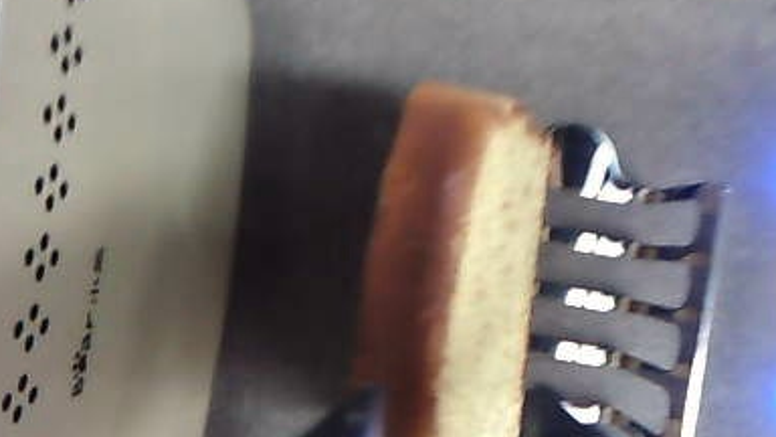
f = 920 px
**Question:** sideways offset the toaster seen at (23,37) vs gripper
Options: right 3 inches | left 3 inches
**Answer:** left 3 inches

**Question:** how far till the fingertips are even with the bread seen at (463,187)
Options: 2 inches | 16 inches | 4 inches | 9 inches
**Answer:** 2 inches

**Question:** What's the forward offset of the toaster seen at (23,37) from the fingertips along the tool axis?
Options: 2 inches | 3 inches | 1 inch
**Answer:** 2 inches

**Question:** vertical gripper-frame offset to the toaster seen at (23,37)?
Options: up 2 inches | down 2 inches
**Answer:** up 2 inches

